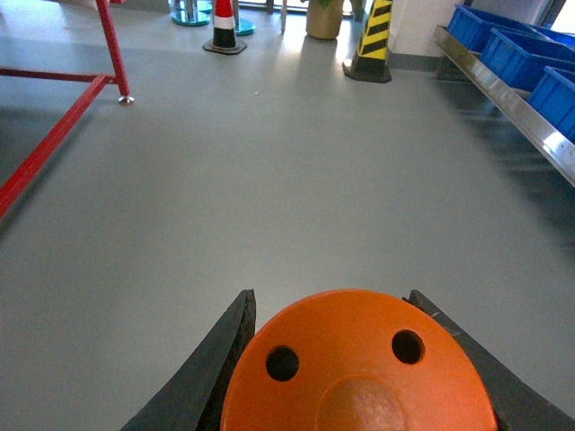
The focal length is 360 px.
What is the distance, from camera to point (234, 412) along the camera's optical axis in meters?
0.063

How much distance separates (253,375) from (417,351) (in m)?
0.029

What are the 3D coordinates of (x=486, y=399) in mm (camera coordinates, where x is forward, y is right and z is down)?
(68, 37, 33)

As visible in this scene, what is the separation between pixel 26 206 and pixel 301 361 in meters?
1.691

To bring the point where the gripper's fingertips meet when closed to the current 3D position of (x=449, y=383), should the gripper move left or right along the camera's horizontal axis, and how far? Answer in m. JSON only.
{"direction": "right", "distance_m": 0.020}

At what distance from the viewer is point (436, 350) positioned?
0.064 meters

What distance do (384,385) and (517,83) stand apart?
220.6 centimetres

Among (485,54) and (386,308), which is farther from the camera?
(485,54)

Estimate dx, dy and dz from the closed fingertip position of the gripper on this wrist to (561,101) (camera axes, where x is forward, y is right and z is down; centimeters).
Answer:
(142.4, 113.6, -55.0)

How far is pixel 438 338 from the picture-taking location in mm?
64

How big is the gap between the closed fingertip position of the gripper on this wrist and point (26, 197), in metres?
1.713

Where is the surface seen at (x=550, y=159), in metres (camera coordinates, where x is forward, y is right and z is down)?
(1.503, 1.083, -0.277)

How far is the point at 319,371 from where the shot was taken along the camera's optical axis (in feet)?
0.207

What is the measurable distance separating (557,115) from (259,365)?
193.1 cm

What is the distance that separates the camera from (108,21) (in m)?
1.729

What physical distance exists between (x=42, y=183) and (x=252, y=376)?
1.778 meters

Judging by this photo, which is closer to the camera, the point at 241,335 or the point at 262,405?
the point at 262,405

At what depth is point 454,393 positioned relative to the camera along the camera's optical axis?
0.066 m

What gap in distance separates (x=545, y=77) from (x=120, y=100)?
215.9 cm

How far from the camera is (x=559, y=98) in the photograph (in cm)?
153.8

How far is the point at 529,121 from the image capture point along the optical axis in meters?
1.617

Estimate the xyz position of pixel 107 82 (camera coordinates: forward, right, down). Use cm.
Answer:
(192.4, -100.0, -77.0)

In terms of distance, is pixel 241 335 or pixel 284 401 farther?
pixel 241 335

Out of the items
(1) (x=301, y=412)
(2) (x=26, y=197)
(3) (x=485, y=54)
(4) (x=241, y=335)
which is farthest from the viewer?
(3) (x=485, y=54)

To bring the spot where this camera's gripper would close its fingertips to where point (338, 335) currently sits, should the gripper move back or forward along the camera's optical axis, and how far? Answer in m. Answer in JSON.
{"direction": "back", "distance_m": 0.036}

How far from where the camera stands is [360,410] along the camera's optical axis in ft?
0.199

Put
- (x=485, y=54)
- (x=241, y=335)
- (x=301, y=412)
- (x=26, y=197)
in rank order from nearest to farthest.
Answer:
(x=301, y=412) → (x=241, y=335) → (x=26, y=197) → (x=485, y=54)
